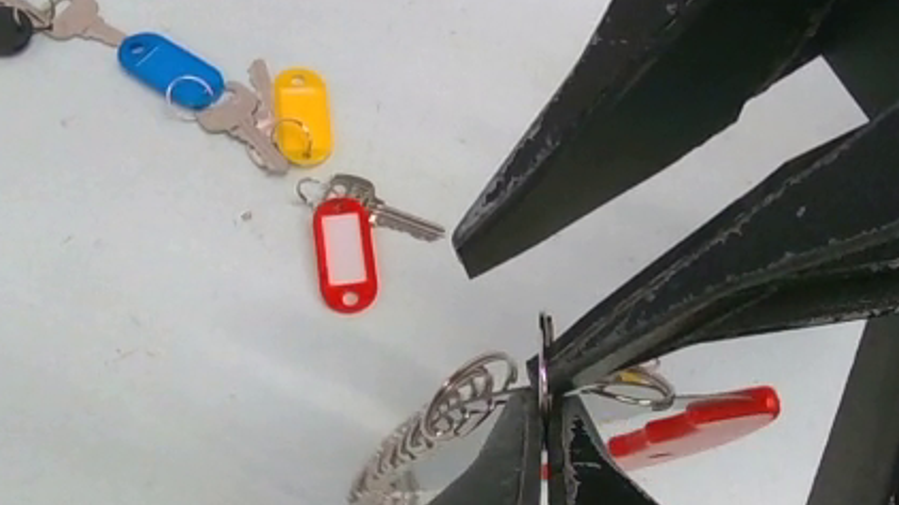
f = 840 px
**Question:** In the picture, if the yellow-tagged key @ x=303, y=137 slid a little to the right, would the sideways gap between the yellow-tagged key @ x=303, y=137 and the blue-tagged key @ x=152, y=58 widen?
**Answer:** Yes.

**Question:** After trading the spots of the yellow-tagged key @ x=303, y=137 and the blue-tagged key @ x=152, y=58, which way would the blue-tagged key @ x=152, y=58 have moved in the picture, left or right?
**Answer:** Right.

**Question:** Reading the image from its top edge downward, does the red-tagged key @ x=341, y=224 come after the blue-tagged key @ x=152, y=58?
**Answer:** Yes.

